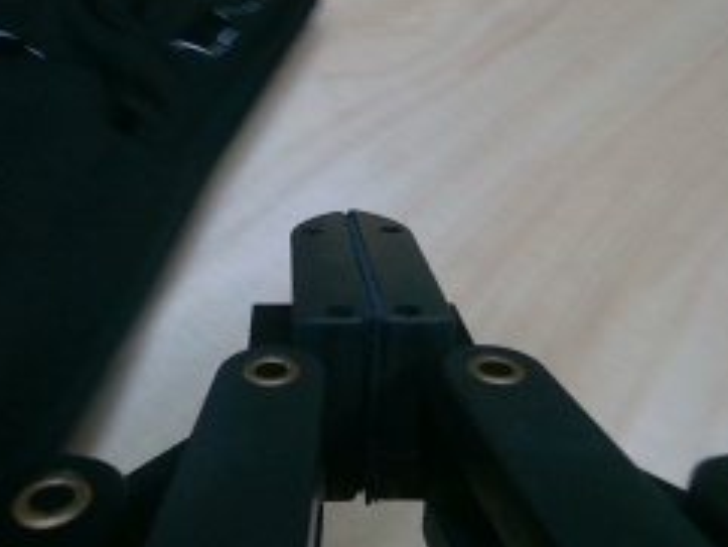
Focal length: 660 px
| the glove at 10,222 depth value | 13.4cm |
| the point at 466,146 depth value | 17.4cm |
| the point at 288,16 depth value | 17.2cm |
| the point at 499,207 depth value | 16.7cm |
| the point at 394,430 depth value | 8.7cm |
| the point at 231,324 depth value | 14.4cm |
